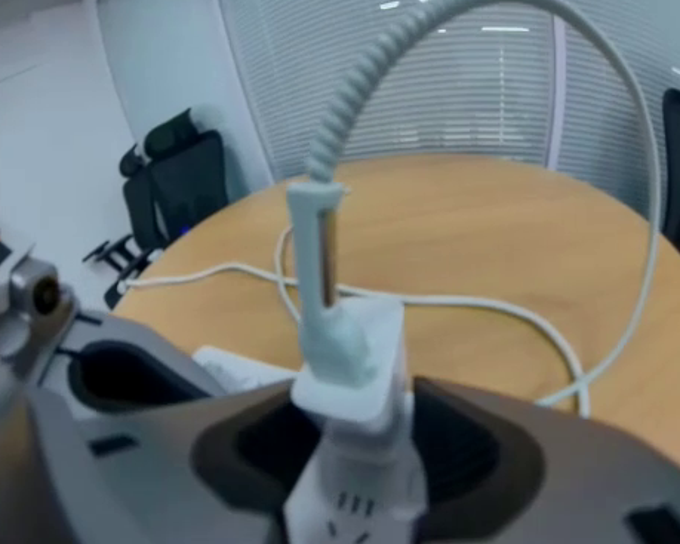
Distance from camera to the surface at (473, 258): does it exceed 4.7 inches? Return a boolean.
True
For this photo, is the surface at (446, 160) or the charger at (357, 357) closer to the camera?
The charger at (357, 357).
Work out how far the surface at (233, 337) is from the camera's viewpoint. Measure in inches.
8.3 inches.
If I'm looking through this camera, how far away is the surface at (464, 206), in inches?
12.1 inches.
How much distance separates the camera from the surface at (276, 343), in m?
0.193 metres.
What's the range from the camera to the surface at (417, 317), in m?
0.177 metres.
